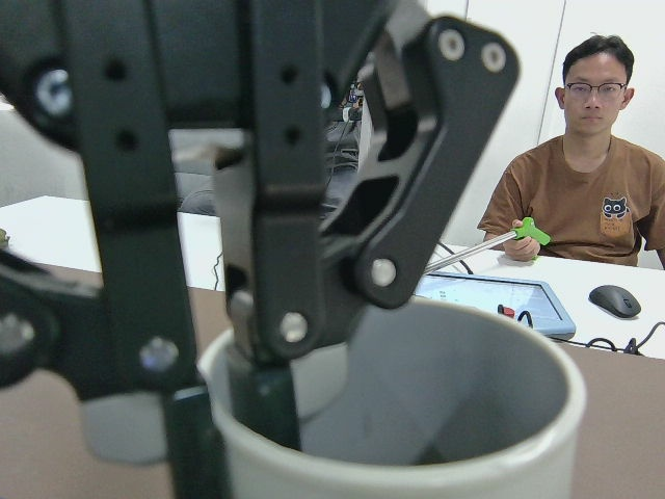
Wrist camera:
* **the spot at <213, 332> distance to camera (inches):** 24.1
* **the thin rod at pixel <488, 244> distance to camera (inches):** 44.6
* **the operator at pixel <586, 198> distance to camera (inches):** 56.0
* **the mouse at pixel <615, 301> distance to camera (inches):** 38.3
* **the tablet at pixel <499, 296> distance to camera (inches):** 37.4
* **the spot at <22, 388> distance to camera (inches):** 19.2
